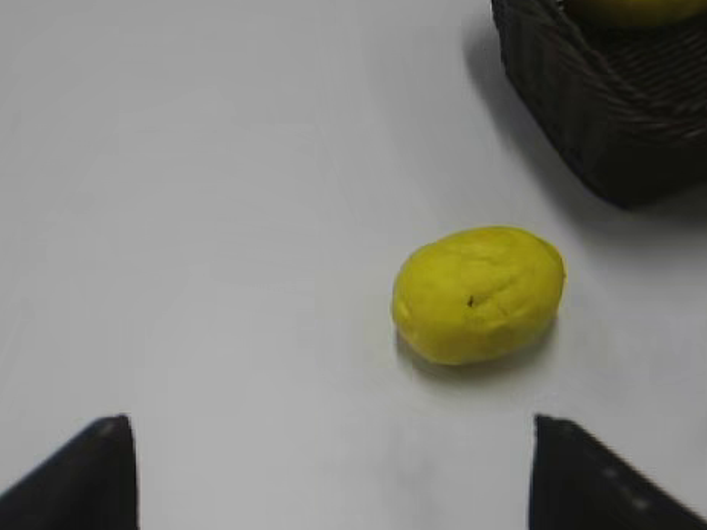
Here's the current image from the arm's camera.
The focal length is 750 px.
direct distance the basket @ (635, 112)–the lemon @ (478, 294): 10.4 centimeters
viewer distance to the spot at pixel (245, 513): 33.9 centimeters
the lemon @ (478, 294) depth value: 33.6 centimeters
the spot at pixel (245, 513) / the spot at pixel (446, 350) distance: 11.8 centimeters
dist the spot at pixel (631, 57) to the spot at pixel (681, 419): 22.4 centimeters
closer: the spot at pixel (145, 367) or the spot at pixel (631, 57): the spot at pixel (145, 367)
